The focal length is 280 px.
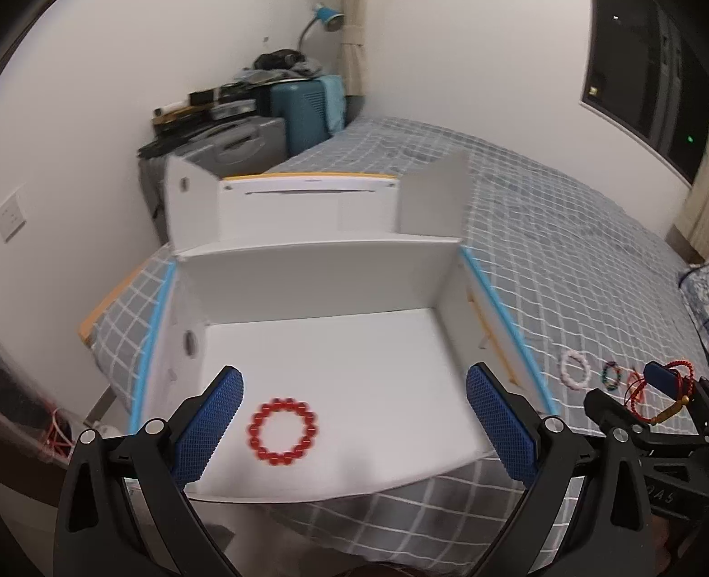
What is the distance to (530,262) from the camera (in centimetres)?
52.7

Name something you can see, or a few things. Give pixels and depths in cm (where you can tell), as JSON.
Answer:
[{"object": "red bead bracelet", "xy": [283, 431]}, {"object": "open white box", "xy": [319, 267], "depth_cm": 30.8}]

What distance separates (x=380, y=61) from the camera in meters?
0.931

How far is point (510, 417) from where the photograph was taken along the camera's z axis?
0.234 feet

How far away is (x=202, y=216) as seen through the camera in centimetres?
35.5

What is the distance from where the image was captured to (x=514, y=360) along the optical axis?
0.753 ft

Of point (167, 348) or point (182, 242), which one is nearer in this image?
point (167, 348)

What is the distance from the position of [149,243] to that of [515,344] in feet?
3.311

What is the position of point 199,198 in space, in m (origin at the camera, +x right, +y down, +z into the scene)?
(-0.223, -0.130, 0.341)

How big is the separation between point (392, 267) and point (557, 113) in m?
1.156

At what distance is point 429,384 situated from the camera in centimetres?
31.3

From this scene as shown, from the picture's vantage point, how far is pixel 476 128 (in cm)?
98.0

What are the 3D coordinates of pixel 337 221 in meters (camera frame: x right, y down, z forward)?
(-0.032, -0.126, 0.510)

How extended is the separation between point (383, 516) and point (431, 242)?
0.996 feet

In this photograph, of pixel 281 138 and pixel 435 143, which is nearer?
pixel 281 138

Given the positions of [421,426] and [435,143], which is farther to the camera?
[435,143]

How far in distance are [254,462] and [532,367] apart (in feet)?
0.936

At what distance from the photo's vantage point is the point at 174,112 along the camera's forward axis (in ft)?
1.814
